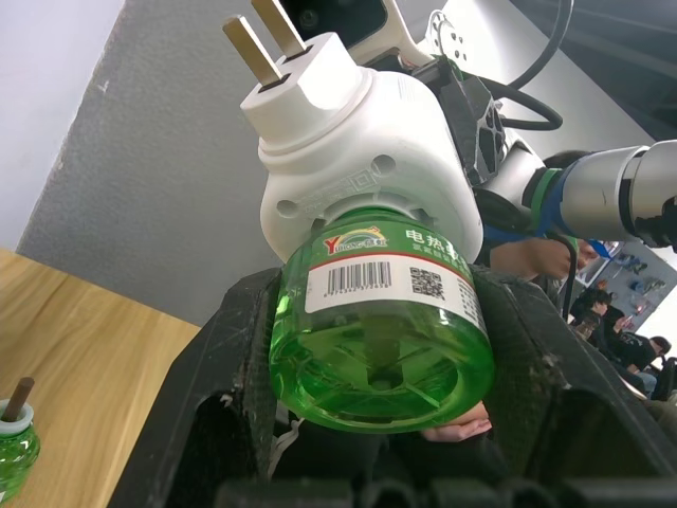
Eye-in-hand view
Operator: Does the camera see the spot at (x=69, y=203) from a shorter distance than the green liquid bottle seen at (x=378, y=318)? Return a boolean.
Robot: False
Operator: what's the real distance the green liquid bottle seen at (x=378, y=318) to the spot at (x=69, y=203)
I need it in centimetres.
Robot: 68.4 centimetres
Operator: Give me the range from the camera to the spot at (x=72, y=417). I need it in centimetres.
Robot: 29.7 centimetres
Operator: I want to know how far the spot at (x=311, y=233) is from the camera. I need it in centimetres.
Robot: 11.0 centimetres
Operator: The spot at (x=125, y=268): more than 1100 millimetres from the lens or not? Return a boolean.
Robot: False
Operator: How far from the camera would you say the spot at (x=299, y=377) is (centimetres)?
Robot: 7.7 centimetres
